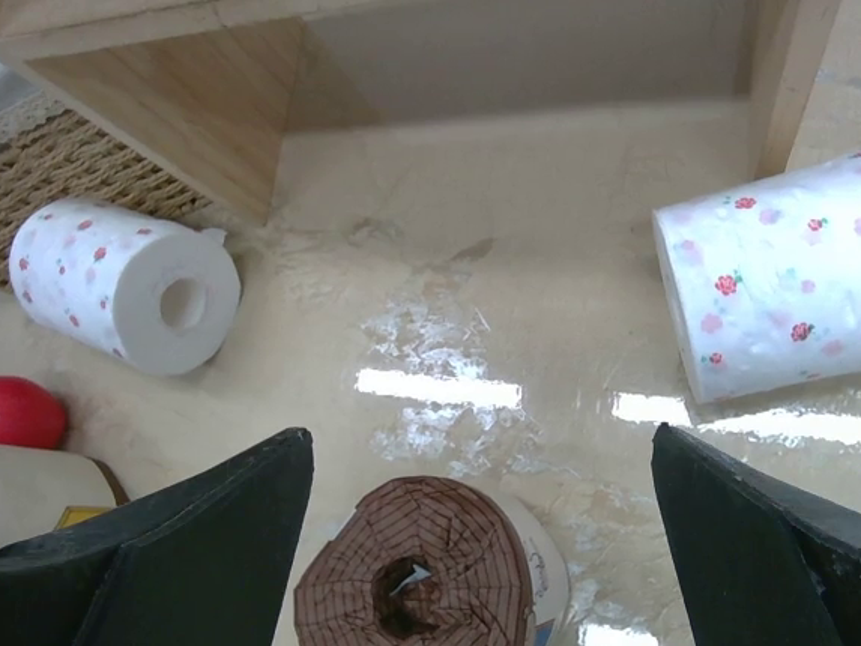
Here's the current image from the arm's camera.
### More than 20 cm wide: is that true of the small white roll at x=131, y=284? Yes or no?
No

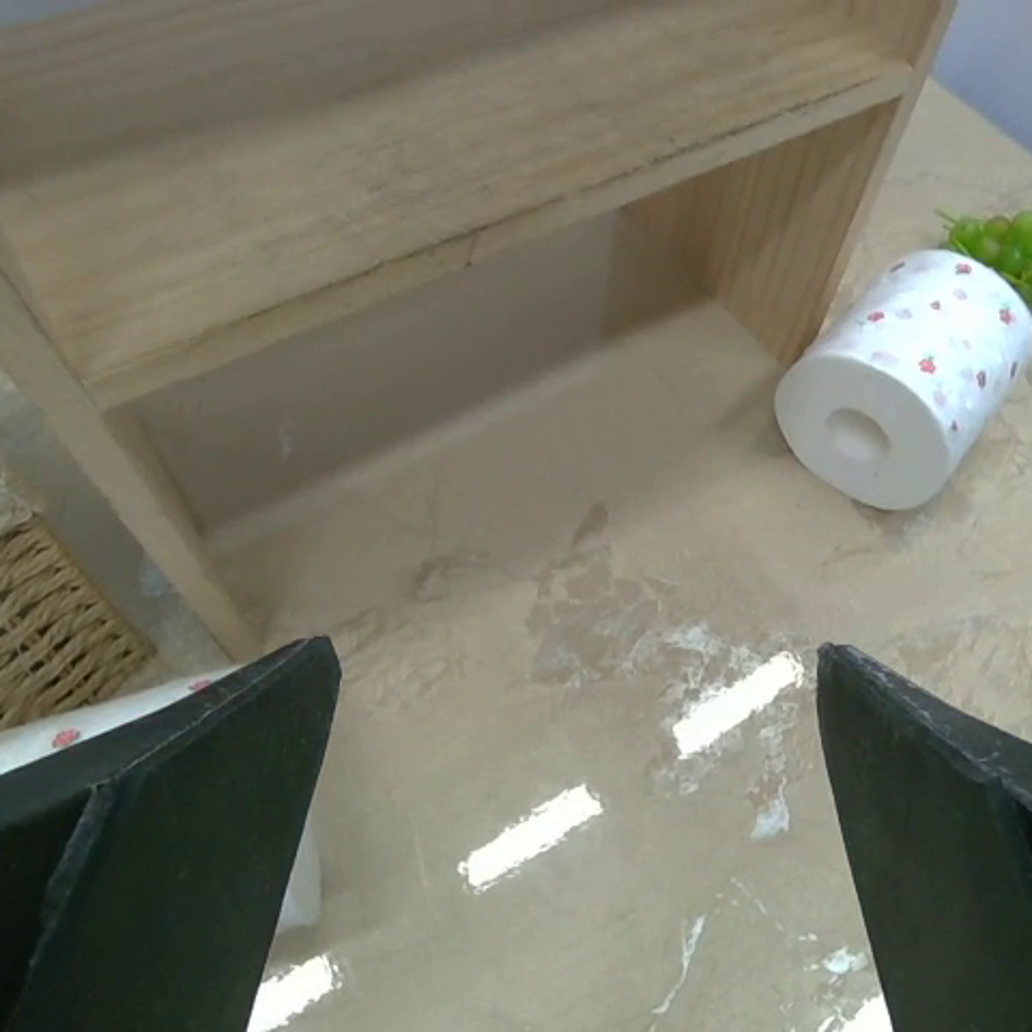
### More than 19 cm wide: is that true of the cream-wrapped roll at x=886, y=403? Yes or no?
No

